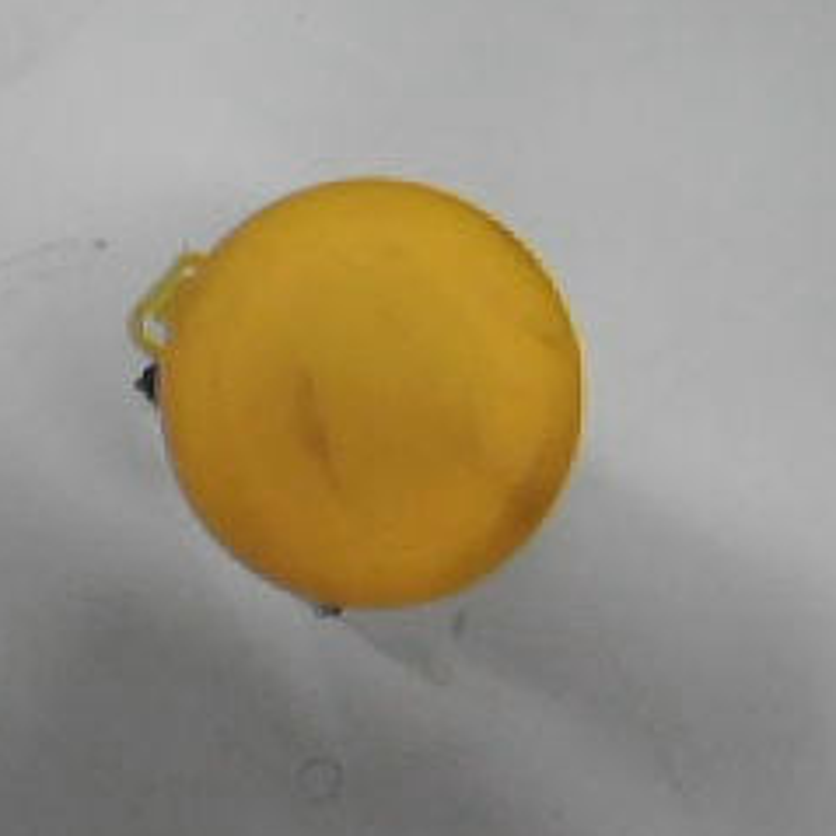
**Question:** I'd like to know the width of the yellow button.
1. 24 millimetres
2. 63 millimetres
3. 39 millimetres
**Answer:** 3.

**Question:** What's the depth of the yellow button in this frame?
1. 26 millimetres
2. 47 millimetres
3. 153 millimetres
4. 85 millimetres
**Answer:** 3.

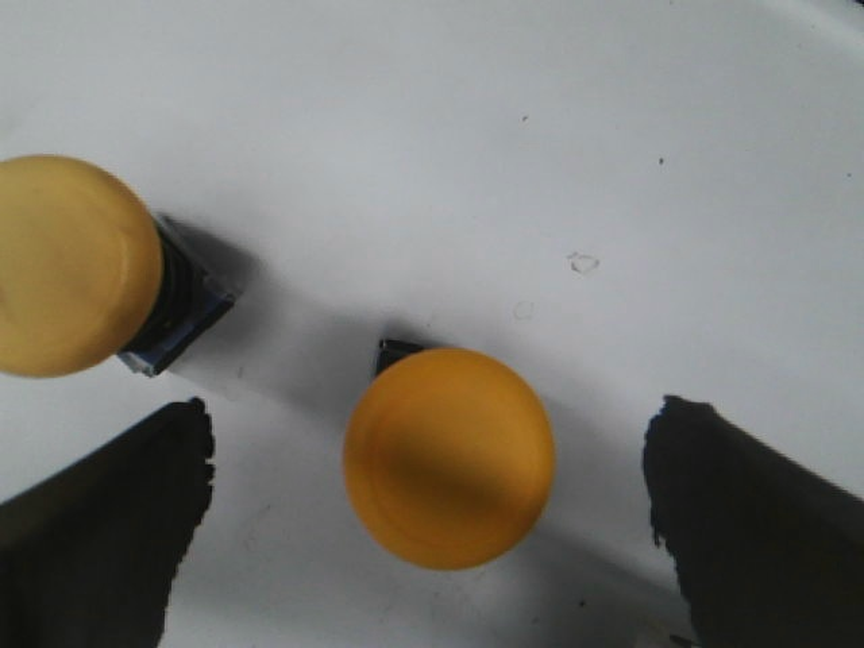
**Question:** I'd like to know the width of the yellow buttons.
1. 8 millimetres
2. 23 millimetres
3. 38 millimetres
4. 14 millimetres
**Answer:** 3.

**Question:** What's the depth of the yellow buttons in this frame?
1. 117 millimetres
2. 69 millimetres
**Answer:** 1.

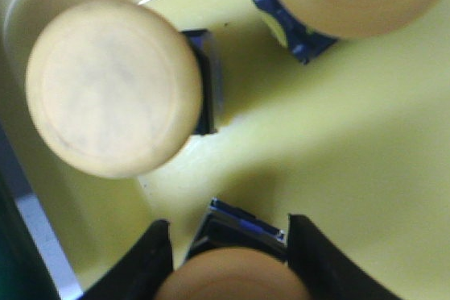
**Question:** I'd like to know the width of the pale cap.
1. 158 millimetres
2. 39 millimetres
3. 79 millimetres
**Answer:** 2.

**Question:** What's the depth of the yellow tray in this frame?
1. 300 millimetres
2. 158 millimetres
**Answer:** 2.

